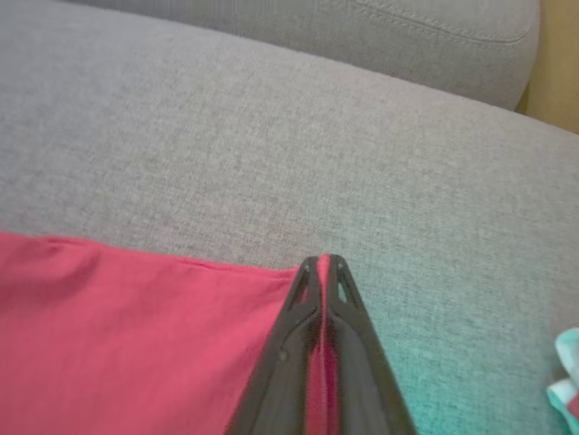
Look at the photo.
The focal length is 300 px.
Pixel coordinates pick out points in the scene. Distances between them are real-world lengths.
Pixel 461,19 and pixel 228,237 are 27.4 centimeters apart.
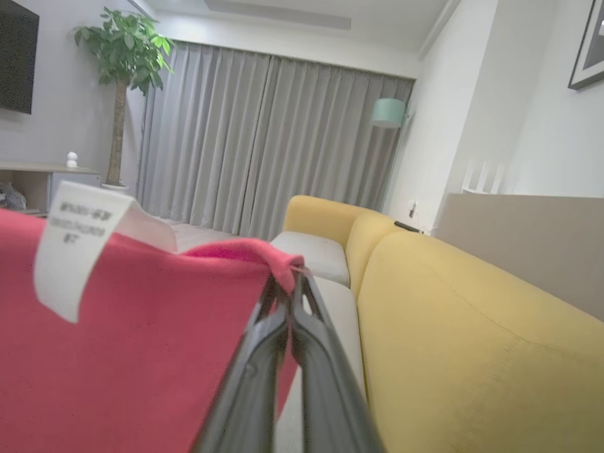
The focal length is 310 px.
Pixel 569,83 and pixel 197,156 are 331.0 centimeters apart.
